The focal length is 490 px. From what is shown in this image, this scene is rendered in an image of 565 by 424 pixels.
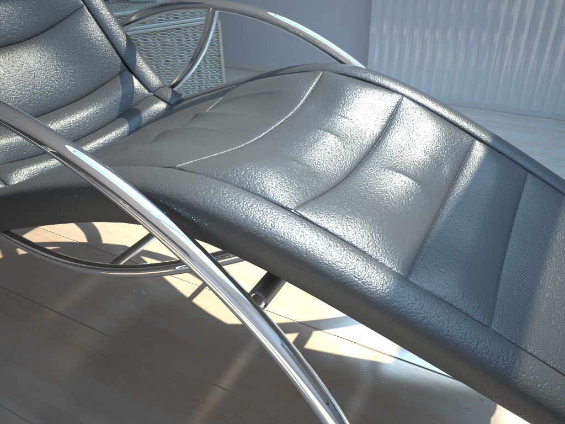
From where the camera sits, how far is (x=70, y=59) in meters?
1.33

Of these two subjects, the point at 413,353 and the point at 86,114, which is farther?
the point at 86,114

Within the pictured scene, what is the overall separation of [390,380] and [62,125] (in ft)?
3.28

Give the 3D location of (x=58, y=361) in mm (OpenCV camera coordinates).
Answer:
(-519, 345, 1133)

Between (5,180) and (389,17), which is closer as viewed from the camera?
(5,180)

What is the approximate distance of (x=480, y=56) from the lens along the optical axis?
229cm

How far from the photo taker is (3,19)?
4.07 feet

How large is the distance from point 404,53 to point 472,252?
6.28 feet

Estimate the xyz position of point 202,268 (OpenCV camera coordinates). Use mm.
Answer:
(-105, 73, 639)

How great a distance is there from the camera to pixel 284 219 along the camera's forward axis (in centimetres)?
66

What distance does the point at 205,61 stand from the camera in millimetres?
2391

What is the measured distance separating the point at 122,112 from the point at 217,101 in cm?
31

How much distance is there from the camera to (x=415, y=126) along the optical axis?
1010 millimetres

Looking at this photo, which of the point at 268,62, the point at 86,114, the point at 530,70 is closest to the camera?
the point at 86,114

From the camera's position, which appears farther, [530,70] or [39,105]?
[530,70]

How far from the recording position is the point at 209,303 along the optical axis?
1.28 m

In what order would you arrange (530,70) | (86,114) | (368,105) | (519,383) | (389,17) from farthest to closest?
(389,17)
(530,70)
(86,114)
(368,105)
(519,383)

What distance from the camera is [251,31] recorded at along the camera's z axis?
2.94 m

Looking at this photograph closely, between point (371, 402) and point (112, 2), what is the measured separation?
2.14 m

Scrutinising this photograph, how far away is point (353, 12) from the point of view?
2.60m

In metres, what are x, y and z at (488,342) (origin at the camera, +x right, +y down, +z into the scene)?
(0.26, 0.17, 0.62)

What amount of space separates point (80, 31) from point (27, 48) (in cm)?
16

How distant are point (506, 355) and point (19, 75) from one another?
4.03ft
